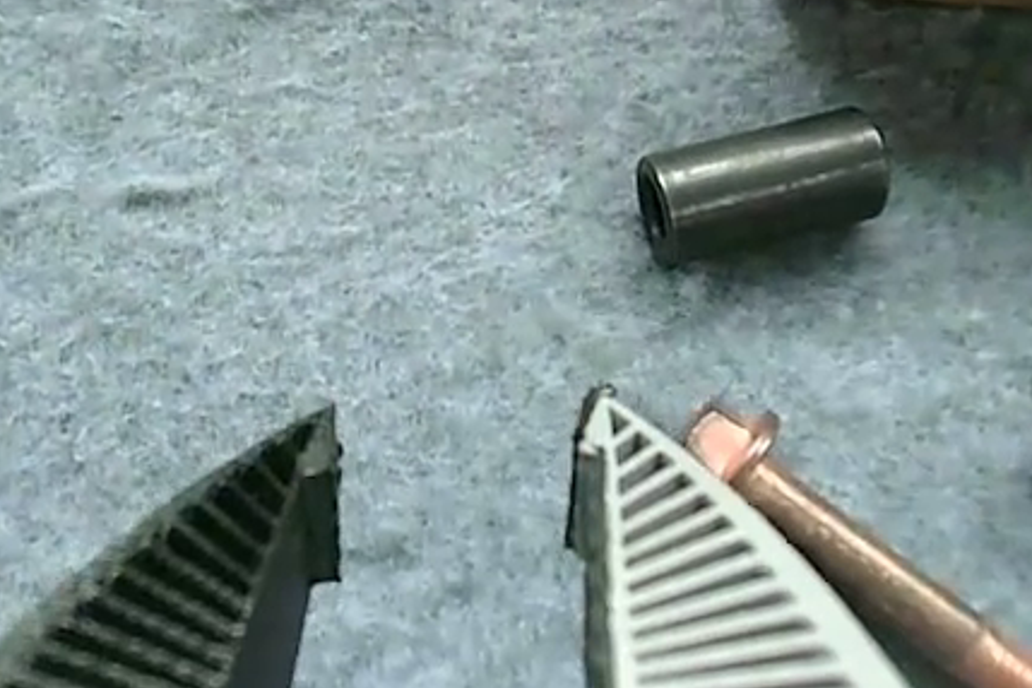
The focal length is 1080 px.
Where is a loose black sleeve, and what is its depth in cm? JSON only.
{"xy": [763, 184], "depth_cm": 16.3}
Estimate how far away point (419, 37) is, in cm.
19.4
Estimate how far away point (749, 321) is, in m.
0.171
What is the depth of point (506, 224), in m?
0.180
